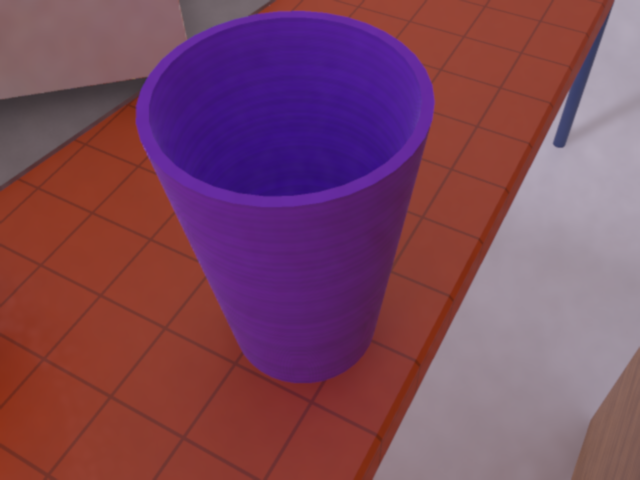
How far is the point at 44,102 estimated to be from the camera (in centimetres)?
32.3

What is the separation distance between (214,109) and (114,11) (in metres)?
0.120

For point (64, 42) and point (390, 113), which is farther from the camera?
point (64, 42)

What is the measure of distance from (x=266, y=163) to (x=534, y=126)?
144mm

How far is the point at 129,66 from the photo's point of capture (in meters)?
0.307

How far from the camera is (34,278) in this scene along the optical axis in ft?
0.858

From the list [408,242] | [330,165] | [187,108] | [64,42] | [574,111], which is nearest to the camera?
[187,108]

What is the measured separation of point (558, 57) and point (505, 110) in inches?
1.97

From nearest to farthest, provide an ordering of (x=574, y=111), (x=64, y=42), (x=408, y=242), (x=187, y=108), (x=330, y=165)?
(x=187, y=108) → (x=330, y=165) → (x=408, y=242) → (x=64, y=42) → (x=574, y=111)

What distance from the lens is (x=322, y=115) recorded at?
20.8cm

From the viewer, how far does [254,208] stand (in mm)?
145

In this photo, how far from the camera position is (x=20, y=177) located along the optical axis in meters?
0.296

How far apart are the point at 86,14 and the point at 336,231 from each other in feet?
0.614

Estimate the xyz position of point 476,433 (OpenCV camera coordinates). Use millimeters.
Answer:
(253, 313, 1104)

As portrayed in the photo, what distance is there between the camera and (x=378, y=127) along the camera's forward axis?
197mm

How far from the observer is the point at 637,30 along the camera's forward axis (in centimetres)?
176.4

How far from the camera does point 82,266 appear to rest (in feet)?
0.867

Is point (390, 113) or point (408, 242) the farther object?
point (408, 242)

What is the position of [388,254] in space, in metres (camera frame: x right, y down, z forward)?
(0.019, 0.004, 0.186)

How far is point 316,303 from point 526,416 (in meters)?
1.033

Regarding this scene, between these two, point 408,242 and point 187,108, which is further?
point 408,242

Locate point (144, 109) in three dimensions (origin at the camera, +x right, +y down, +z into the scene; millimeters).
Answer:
(-42, -32, 165)

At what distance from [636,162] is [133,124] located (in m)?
1.392
